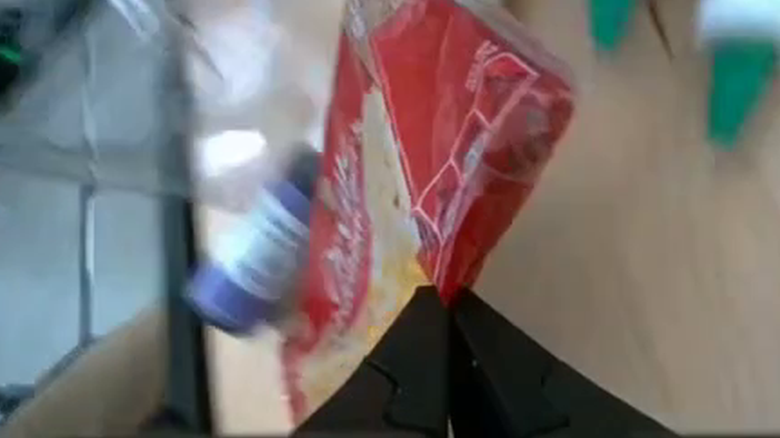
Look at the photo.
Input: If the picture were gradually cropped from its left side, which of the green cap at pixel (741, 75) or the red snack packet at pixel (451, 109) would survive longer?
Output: the green cap
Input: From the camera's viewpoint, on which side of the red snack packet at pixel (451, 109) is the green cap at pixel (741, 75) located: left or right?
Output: right
